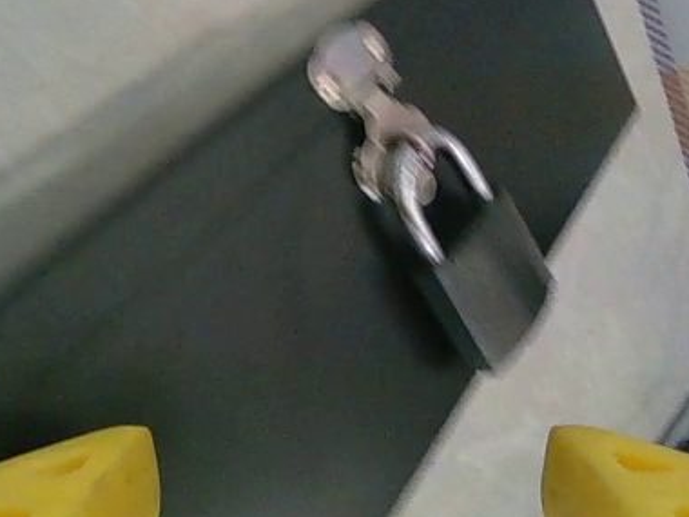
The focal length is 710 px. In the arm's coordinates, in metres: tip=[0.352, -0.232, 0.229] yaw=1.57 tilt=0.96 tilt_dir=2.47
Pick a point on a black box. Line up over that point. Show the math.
Black box: at (229, 354)
Where the gripper would land: (209, 444)
Error right in the image ~ 0.003 m
Error up in the image ~ 0.014 m
Image right, in the arm's axes = (cos(yaw), sin(yaw)) = (cos(1.57), sin(1.57)) = (0.001, 1.000)
Image up, in the arm's axes = (-sin(yaw), cos(yaw)) = (-1.000, 0.001)
Move = error right * image right + error up * image up = 0.003 * (0.001, 1.000) + 0.014 * (-1.000, 0.001) = (-0.014, 0.003) m
Target = tip + move = (0.352, -0.232) + (-0.014, 0.003) = (0.338, -0.229) m
Distance to move = sqrt((-0.014)**2 + 0.003**2) = 0.014 m
Lined up already (within 0.02 m)? 0.014 < 0.02, so yes
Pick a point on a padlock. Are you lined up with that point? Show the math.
Padlock: at (481, 280)
Where the gripper would land: (209, 444)
Error right in the image ~ 0.056 m
Error up in the image ~ 0.030 m
Image right, in the arm's axes = (cos(yaw), sin(yaw)) = (cos(1.57), sin(1.57)) = (0.001, 1.000)
Image up, in the arm's axes = (-sin(yaw), cos(yaw)) = (-1.000, 0.001)
Move = error right * image right + error up * image up = 0.056 * (0.001, 1.000) + 0.030 * (-1.000, 0.001) = (-0.030, 0.056) m
Target = tip + move = (0.352, -0.232) + (-0.030, 0.056) = (0.322, -0.176) m
Distance to move = sqrt((-0.030)**2 + 0.056**2) = 0.064 m
Lined up (within 0.02 m)? 0.064 >= 0.02, so no
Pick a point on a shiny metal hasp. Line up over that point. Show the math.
Shiny metal hasp: at (356, 71)
Where the gripper would land: (209, 444)
Error right in the image ~ 0.024 m
Error up in the image ~ 0.069 m
Image right, in the arm's axes = (cos(yaw), sin(yaw)) = (cos(1.57), sin(1.57)) = (0.001, 1.000)
Image up, in the arm's axes = (-sin(yaw), cos(yaw)) = (-1.000, 0.001)
Move = error right * image right + error up * image up = 0.024 * (0.001, 1.000) + 0.069 * (-1.000, 0.001) = (-0.069, 0.024) m
Target = tip + move = (0.352, -0.232) + (-0.069, 0.024) = (0.283, -0.208) m
Distance to move = sqrt((-0.069)**2 + 0.024**2) = 0.073 m
Lined up already (within 0.02 m)? 0.073 >= 0.02, so no
